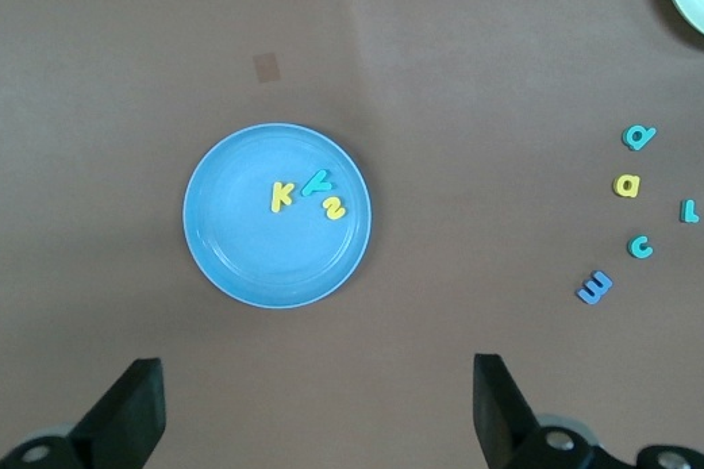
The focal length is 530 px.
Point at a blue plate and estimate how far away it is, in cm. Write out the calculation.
Location: (279, 246)
Edges: (183, 215), (370, 215)
Span in the image = 370 - 183 = 187 px
True span ~ 19.7 cm
Distance from the camera = focal length * true span / span in the image = 530 * 19.7 / 187 = 55.8 cm
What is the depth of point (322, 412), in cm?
59.5
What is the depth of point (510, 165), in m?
0.580
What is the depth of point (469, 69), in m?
0.570
